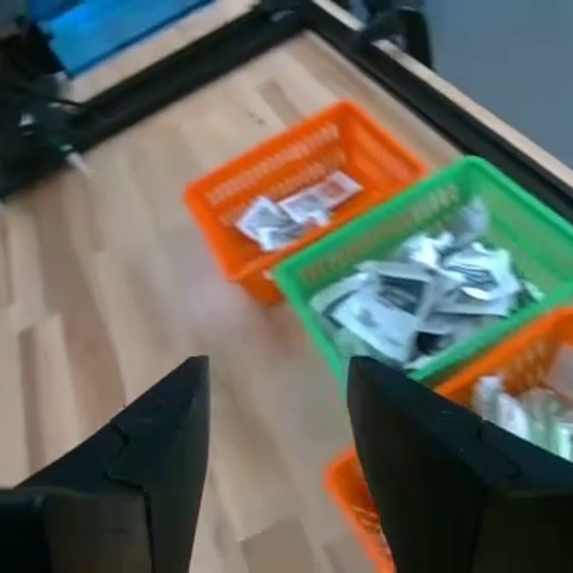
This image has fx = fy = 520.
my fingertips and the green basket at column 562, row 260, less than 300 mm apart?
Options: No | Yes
Yes
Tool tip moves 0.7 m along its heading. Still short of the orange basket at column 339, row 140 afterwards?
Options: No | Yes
No
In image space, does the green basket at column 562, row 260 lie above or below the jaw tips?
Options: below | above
above
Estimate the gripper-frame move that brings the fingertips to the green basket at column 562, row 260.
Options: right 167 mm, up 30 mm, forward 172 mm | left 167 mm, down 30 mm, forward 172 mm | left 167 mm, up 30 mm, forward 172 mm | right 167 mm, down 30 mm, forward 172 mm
right 167 mm, down 30 mm, forward 172 mm
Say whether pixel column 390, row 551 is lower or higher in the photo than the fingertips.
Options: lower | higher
lower
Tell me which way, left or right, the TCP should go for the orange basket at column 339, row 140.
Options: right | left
right
